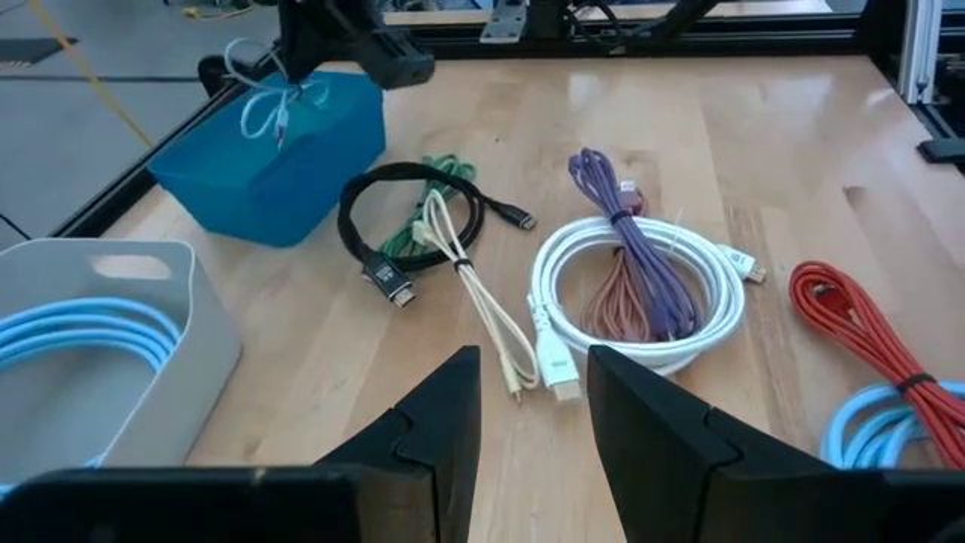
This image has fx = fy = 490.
how far is the white-grey bin at (88, 404) off the gripper centerline, left or right? No need to be exact. Spell it out.
Left: ten inches
From the fingertips, how far forward (along the gripper axis) is the white-grey bin at (88, 404)? No need to be exact. Spell it out.
Six inches
How far past the fingertips, in the pointing direction, is the blue bin at (257, 189)? No need to be exact. Spell it out.
Ten inches
Do the fingers need to come up or go down in the wrist cam's view to aim at the white-grey bin at (88, 404)?
Down
